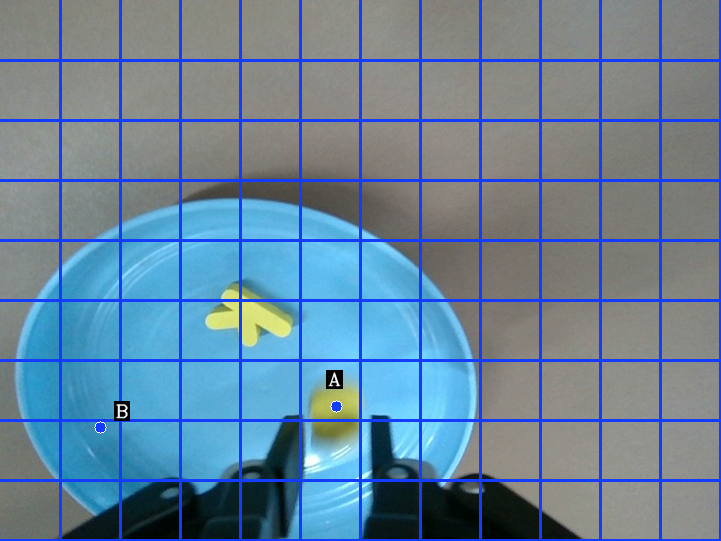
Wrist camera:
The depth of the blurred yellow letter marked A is six inches.
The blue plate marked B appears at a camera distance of eight inches.
